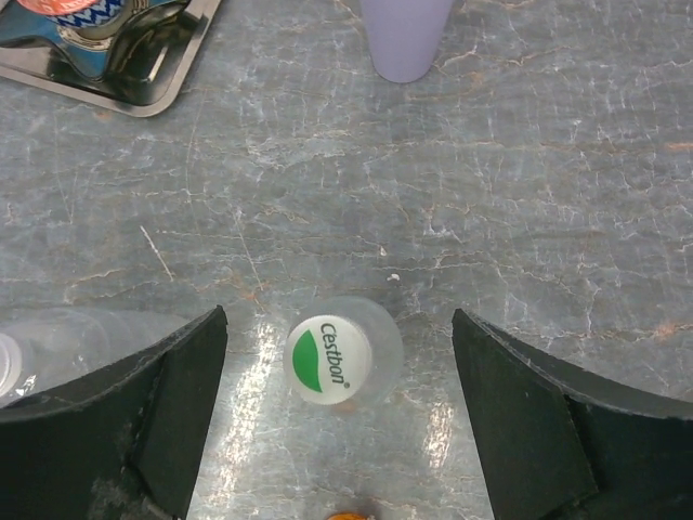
<question>How far is the spot at (29, 407) from where the picture was taken? [metres]</question>
<answer>0.071 meters.</answer>
<question>Determine the distance from the spot at (183, 430) to the spot at (658, 48). [metres]</question>
<answer>0.517 meters.</answer>
<question>So which is further, the spot at (183, 430) or the spot at (658, 48)?</question>
<answer>The spot at (658, 48).</answer>
<question>What's the depth to the spot at (666, 77)? [metres]</question>
<answer>0.397 meters.</answer>
<question>From the camera, how far is the spot at (569, 269)? [metres]</question>
<answer>0.371 meters.</answer>
